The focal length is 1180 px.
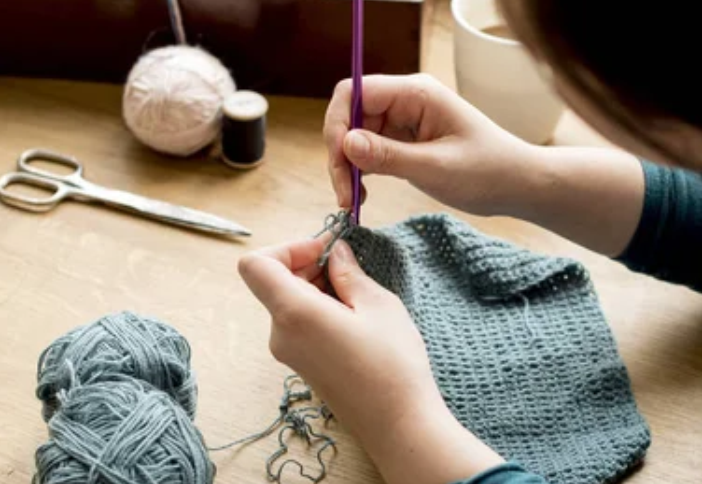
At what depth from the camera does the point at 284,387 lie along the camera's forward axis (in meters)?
0.80

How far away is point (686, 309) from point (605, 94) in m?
0.44

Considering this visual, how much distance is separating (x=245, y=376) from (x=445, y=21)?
50 centimetres

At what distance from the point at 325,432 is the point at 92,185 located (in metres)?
0.31

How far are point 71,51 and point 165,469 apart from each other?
0.52m

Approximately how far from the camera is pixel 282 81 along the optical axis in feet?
3.50

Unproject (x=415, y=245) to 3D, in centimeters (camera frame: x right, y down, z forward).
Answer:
(5, 0, 86)

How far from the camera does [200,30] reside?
1043 mm

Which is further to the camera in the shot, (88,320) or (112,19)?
(112,19)

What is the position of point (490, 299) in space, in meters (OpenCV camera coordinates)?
(0.10, 0.04, 0.84)

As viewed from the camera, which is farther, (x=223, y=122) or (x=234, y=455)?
(x=223, y=122)

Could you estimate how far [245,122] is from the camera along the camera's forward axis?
3.17 feet

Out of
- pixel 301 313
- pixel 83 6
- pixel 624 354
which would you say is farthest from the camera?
pixel 83 6

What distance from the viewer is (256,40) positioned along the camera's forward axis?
3.43ft

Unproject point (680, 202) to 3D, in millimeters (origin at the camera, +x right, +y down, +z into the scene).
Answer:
(230, -27, 832)

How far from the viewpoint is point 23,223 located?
92 centimetres

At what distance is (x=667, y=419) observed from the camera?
784 mm

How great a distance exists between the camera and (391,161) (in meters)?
0.79

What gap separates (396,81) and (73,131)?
338 mm

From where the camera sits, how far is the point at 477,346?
80cm

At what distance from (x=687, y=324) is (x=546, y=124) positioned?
0.76 ft

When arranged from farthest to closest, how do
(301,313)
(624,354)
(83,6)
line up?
(83,6) > (624,354) > (301,313)

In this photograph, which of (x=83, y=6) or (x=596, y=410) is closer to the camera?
(x=596, y=410)
